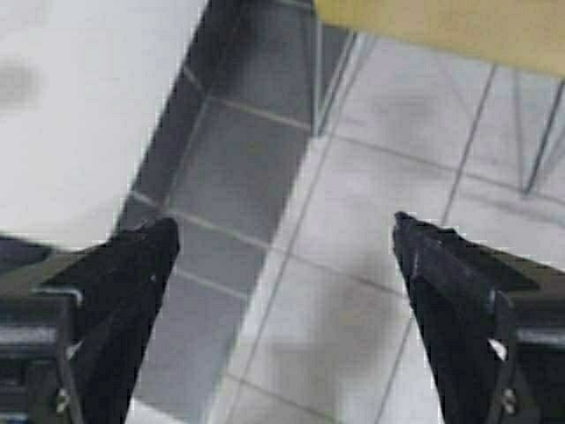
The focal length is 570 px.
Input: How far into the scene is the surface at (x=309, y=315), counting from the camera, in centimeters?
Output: 117.6
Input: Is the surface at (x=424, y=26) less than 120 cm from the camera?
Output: Yes
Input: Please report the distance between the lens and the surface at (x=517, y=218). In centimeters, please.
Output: 114.6
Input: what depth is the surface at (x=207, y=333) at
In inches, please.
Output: 47.2
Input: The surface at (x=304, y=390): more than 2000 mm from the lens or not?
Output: No
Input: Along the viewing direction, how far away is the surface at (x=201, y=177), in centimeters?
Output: 126.3
